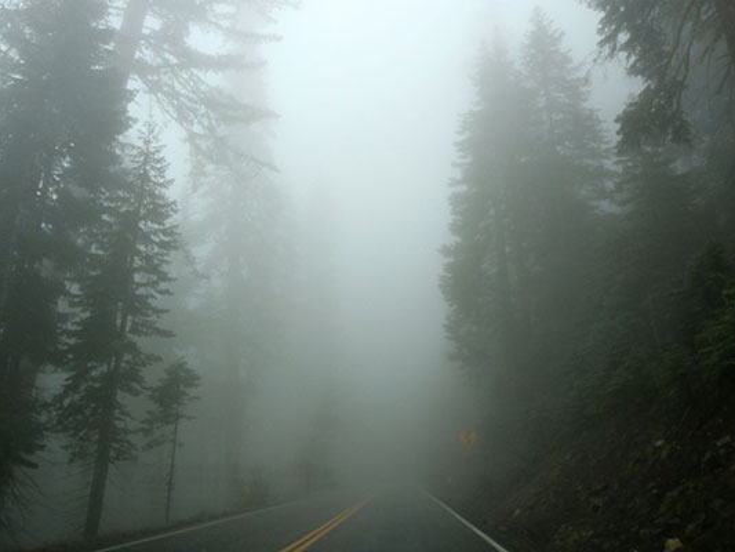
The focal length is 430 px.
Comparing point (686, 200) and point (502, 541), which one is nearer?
point (502, 541)

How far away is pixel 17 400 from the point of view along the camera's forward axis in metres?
9.01

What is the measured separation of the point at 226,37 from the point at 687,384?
21.5 metres

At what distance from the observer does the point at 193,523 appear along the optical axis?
38.4 feet

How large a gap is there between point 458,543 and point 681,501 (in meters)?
3.91

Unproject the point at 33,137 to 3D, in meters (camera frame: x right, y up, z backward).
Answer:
(-7.77, 3.23, -9.99)

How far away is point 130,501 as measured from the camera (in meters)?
25.1

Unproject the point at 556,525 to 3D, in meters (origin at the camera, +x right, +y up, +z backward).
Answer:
(3.52, -4.64, -7.98)

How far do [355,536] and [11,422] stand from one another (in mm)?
7077

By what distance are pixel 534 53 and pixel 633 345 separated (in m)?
21.4

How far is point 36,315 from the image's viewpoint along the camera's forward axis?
962cm

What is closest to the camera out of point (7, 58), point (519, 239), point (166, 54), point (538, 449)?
point (7, 58)

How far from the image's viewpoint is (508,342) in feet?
64.9

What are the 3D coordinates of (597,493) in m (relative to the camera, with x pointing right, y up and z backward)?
(4.19, -3.95, -7.79)

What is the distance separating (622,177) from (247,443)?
33.4 m

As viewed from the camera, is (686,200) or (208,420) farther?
(208,420)

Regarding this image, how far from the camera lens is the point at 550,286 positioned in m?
20.9

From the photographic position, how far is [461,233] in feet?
74.9

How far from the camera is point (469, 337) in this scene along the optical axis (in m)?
23.2

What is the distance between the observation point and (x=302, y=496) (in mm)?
24772

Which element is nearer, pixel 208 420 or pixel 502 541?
pixel 502 541

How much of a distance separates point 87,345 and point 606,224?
2128 cm

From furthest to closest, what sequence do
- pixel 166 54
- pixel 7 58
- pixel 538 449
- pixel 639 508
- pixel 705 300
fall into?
pixel 166 54, pixel 538 449, pixel 7 58, pixel 705 300, pixel 639 508
